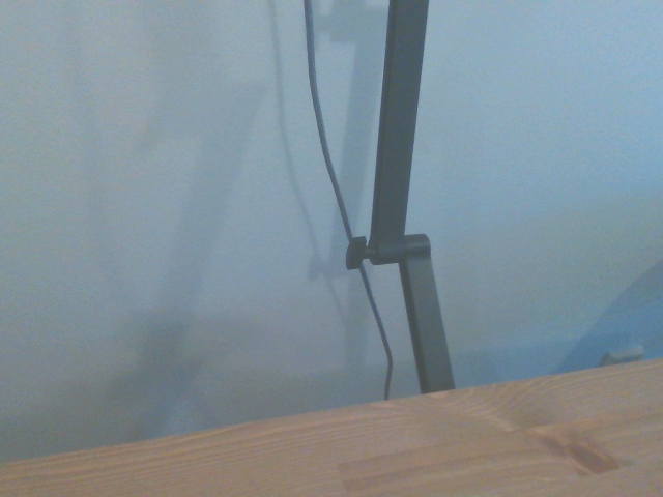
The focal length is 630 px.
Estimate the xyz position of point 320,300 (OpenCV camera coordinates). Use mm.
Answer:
(-10, 55, 761)

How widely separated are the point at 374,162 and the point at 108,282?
1.002ft

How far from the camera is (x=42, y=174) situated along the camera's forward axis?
56.9 centimetres

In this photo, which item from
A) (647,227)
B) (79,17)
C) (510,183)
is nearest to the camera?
(79,17)

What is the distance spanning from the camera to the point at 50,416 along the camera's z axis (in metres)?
0.753

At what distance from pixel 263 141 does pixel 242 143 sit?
2.0 cm

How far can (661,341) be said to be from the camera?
1.029m

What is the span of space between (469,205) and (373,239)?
251mm

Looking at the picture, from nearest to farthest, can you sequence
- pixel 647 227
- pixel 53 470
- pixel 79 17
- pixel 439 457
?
pixel 53 470 < pixel 439 457 < pixel 79 17 < pixel 647 227

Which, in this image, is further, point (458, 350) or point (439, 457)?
point (458, 350)

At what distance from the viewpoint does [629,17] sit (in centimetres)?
64.4

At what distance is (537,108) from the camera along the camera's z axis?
680mm

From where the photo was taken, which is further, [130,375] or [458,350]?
[458,350]

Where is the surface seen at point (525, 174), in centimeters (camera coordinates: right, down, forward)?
(22.9, -9.5, 73.2)

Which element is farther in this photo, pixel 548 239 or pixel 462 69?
pixel 548 239

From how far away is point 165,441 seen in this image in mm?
400

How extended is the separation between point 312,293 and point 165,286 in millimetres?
172

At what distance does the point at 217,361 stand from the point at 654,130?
0.592 meters

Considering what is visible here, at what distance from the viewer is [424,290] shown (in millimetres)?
531

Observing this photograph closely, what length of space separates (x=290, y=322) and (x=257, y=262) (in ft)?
0.354

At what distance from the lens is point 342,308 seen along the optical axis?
2.556 ft

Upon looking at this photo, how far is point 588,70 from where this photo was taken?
0.670 metres

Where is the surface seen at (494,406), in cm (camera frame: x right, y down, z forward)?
(12.1, 11.0, 45.9)
